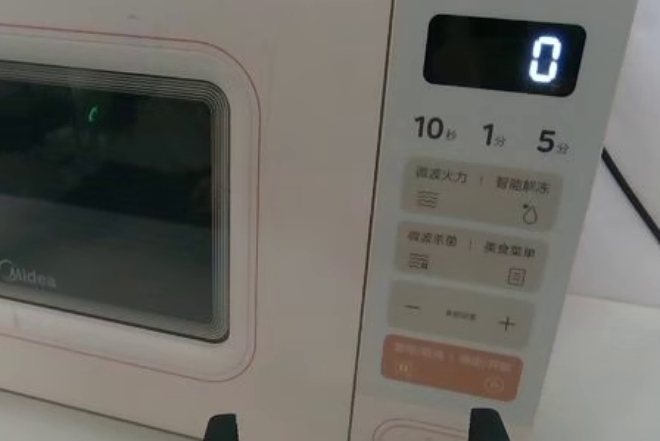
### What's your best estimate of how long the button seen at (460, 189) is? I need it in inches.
roughly 2.2 in

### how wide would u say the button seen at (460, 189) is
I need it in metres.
roughly 0.021 m

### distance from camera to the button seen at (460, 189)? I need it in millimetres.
roughly 218 mm

